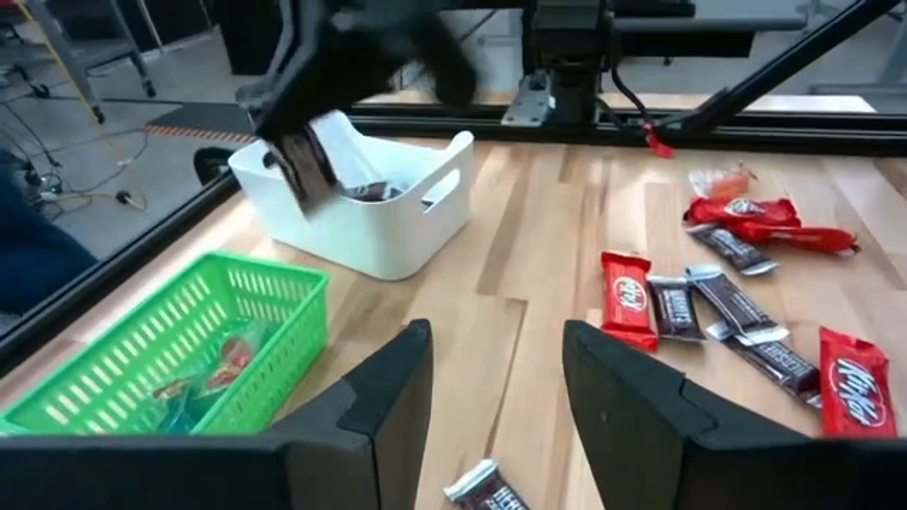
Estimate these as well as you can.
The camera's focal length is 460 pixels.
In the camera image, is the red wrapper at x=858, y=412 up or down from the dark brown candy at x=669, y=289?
down

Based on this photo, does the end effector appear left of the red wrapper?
yes

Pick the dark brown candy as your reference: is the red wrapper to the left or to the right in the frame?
right

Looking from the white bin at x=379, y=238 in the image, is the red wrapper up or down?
down

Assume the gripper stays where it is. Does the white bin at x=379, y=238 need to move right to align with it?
yes

